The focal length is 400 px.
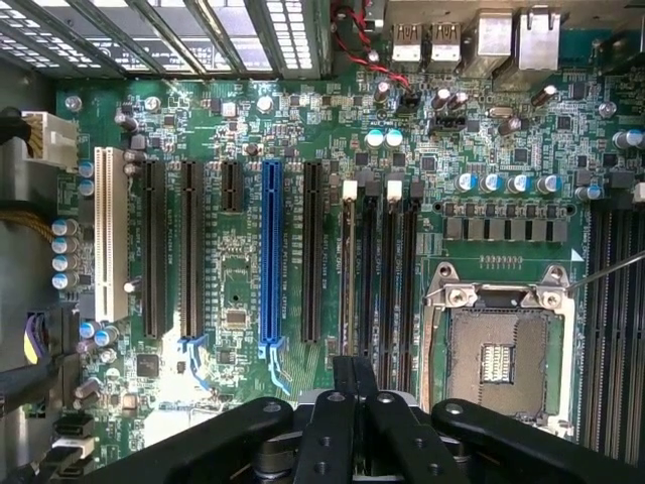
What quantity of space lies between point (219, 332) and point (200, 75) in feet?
0.433

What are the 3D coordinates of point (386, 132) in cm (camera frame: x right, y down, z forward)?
(3.3, -5.7, 20.0)

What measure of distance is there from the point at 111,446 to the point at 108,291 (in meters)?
0.089

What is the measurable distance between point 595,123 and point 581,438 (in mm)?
161

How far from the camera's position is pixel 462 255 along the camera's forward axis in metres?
0.201

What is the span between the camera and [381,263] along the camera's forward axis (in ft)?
0.659

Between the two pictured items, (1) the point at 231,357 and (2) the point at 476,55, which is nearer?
(2) the point at 476,55

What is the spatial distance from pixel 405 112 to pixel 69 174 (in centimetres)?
17.7

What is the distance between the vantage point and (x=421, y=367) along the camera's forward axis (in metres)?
0.204

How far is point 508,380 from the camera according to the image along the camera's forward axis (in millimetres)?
201

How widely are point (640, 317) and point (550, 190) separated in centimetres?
8.1

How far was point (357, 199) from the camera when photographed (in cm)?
20.0

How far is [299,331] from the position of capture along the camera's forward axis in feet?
0.677

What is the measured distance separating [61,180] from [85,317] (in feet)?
0.238

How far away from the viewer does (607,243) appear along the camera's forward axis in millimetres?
196

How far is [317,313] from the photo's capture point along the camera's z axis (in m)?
0.202

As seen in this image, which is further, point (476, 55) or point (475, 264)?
point (475, 264)

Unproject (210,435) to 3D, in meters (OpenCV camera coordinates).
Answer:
(-0.025, 0.043, 0.089)

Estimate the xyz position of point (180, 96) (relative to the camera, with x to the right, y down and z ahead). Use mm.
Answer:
(-72, -77, 203)

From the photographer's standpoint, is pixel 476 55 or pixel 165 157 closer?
pixel 476 55

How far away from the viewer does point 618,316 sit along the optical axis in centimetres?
19.9
